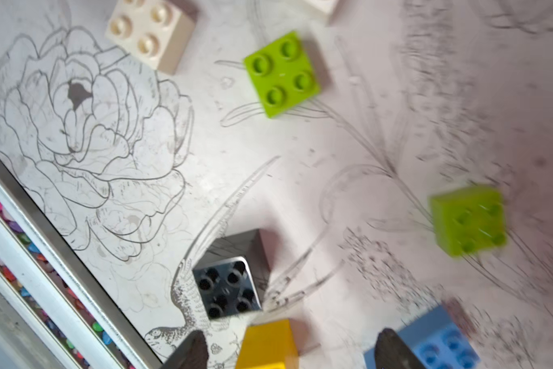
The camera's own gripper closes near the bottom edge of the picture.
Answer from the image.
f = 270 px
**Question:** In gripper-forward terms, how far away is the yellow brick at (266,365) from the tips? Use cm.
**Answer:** 4 centimeters

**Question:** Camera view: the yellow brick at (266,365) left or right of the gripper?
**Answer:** left

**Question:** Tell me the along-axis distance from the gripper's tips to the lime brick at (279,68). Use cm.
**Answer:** 9 centimeters

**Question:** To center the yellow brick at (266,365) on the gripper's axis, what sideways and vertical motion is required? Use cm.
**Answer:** left 1 centimeter; down 7 centimeters

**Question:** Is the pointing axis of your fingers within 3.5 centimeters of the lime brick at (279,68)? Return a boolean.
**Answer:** false

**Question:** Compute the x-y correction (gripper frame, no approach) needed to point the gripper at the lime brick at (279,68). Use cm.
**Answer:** left 1 centimeter and up 8 centimeters

